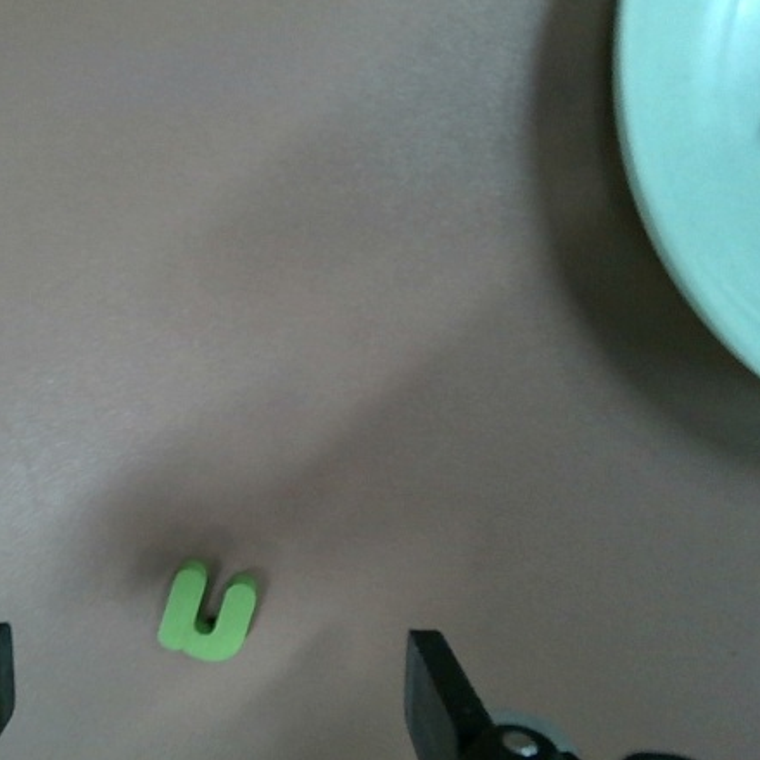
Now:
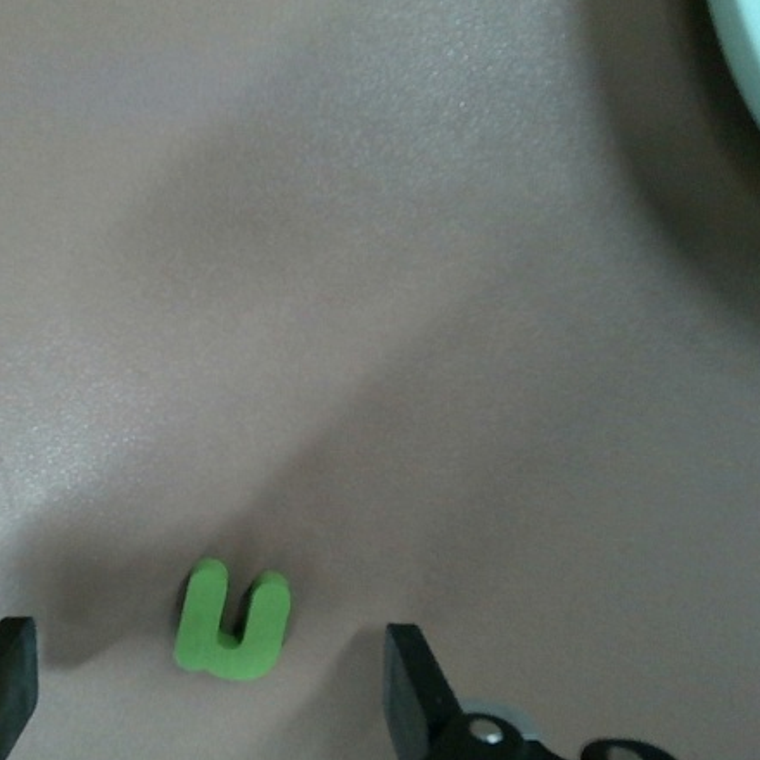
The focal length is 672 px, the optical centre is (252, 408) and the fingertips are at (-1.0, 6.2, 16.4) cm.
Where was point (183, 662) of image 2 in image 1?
[165, 642]
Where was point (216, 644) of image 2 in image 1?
[193, 630]
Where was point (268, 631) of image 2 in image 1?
[236, 622]
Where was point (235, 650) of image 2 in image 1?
[208, 635]
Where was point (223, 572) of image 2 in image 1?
[203, 571]
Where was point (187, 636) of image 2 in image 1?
[169, 621]
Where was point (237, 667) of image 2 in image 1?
[209, 650]
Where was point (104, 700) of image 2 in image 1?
[97, 668]
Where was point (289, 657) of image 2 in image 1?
[253, 644]
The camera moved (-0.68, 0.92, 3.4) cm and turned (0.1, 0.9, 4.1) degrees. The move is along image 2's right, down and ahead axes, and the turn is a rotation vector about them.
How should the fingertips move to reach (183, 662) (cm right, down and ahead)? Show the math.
Same point in image 1: (165, 642)
Lens distortion: small
Without the rotation = (165, 642) rotated by (-0.1, -0.9, -4.1) degrees = (171, 650)
Parallax in x = 171 - 183 = -12 px
Pixels from centre = 171 - 252 = -81 px
Depth = (focal length * move right - pixels from centre * move ahead) / parallax = (672 * (-0.68) - (-81) * 3.4) / (-12) = (-456.96 - (-275.4)) / (-12) = -181.56 / (-12) = 15.1 cm
Right of the camera = (x - centre x) * depth / focal length = (183 - 252) * 15.1 / 672 = -1.6 cm
Down from the camera = (y - centre y) * depth / focal length = (662 - 408) * 15.1 / 672 = 5.7 cm
From the fingertips = (right, down, depth) - fingertips = (-1.6, 5.7, 15.1) - (-1.0, 6.2, 16.4) = (-0.6, -0.5, -1.3) cm
Would the fingertips close on that exact spot? yes
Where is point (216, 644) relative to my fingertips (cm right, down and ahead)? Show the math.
Same point in image 1: (193, 630)
Lens distortion: small
Without the rotation = (193, 630) rotated by (-0.1, -0.9, -4.1) degrees = (198, 636)
Parallax in x = 198 - 216 = -18 px
Pixels from centre = 198 - 252 = -54 px
Depth = (focal length * move right - pixels from centre * move ahead) / parallax = (672 * (-0.68) - (-54) * 3.4) / (-18) = (-456.96 - (-183.6)) / (-18) = -273.36 / (-18) = 15.2 cm
Right of the camera = (x - centre x) * depth / focal length = (216 - 252) * 15.2 / 672 = -0.8 cm
Down from the camera = (y - centre y) * depth / focal length = (644 - 408) * 15.2 / 672 = 5.3 cm
From the fingertips = (right, down, depth) - fingertips = (-0.8, 5.3, 15.2) - (-1.0, 6.2, 16.4) = (0.2, -0.9, -1.2) cm
Would the fingertips close on that exact spot? yes
